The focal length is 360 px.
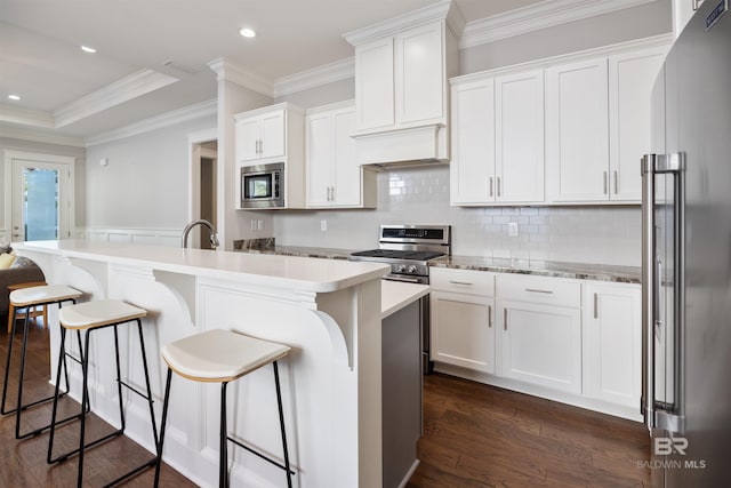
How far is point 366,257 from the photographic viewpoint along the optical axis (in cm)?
304

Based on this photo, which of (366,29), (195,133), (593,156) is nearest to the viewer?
(593,156)

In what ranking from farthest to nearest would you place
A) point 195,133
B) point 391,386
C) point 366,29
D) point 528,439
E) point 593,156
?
point 195,133 > point 366,29 > point 593,156 > point 528,439 > point 391,386

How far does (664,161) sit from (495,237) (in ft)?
7.15

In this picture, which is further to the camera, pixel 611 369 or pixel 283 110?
pixel 283 110

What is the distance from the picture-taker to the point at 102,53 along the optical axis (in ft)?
11.3

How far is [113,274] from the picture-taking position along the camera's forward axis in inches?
82.2

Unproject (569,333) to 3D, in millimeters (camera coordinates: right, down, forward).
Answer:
(1287, 562, 2301)

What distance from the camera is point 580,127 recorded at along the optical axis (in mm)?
2412

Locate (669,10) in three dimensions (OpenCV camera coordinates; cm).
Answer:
(203, -156, 244)

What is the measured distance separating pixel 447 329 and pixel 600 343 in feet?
3.16

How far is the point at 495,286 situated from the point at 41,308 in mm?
4684

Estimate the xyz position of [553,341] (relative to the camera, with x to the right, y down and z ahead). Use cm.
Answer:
(122, 63, 236)

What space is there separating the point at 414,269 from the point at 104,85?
4696mm

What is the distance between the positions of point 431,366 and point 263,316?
73.3 inches

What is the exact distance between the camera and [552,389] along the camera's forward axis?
2412 mm

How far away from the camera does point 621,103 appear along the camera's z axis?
229 centimetres

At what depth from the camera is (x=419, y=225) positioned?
3381mm

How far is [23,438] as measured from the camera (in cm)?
198

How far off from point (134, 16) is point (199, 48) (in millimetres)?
584

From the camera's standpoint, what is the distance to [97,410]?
7.26 feet

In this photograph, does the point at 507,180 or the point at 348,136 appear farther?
the point at 348,136

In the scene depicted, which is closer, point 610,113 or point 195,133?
point 610,113
